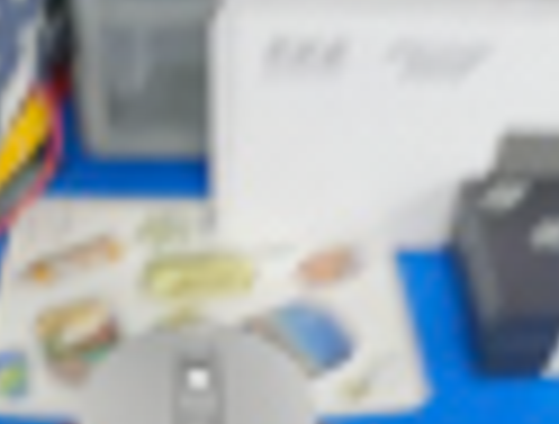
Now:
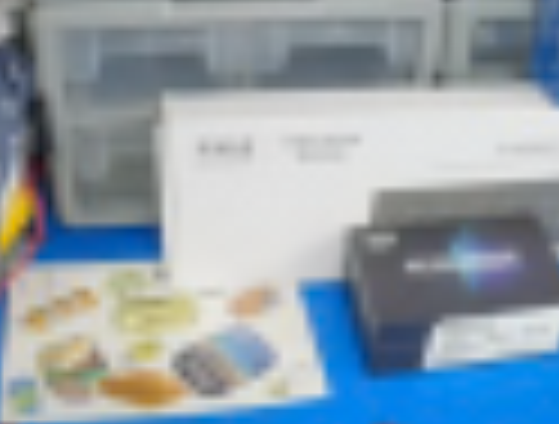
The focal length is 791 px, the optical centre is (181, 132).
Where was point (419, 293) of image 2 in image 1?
[553, 272]
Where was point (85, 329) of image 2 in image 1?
[102, 290]
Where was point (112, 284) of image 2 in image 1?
[145, 231]
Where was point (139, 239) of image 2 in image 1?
[185, 174]
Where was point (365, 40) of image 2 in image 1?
out of view
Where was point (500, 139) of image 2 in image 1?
out of view
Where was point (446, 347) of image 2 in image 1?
out of view
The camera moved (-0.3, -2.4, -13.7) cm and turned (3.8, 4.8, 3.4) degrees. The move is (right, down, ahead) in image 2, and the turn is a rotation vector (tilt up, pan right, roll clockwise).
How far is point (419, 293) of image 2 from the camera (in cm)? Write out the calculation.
Same point in image 1: (553, 272)
Lens distortion: too large to triangulate
Depth ≈ 47.8 cm
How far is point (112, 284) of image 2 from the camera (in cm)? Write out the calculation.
Same point in image 1: (145, 231)
Lens distortion: small
With the camera's turn undone = (145, 231) rotated by (-3.8, -4.8, -3.4) degrees = (85, 290)
Parallax in x = 85 − 112 = -27 px
Pixels from centre = 85 − 181 = -96 px
Depth = (focal length × move right − pixels from centre × move ahead) ÷ parallax = (791 × (-0.3) − (-96) × (-13.7)) ÷ (-27) = (-237.3 − 1315.2) ÷ (-27) = -1552.5 ÷ (-27) = 57.5 cm
